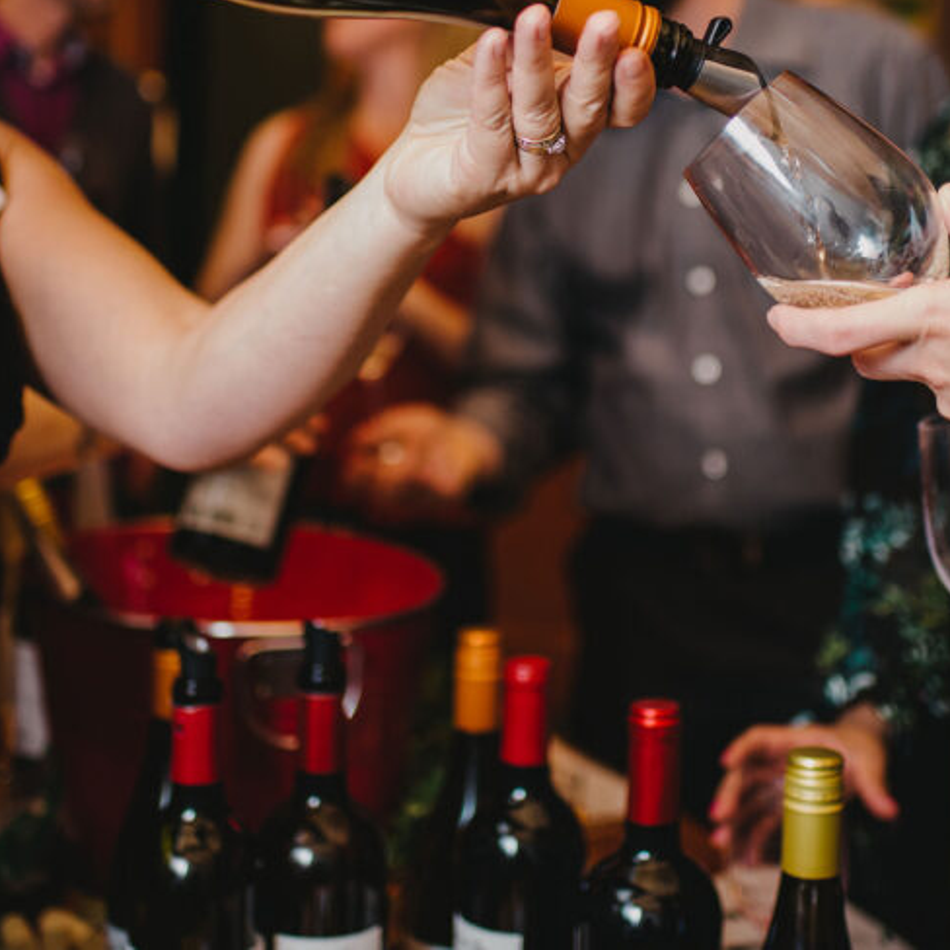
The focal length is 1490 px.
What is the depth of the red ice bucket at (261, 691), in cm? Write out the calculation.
Edge pixels: (33, 603), (438, 601)
True size: about 30.8 cm
Size in the image = sqrt((438 - 33)^2 + (603 - 601)^2) = 405 px
Distance from the camera = focal length * true size / size in the image = 1490 * 30.8 / 405 = 113.3 cm
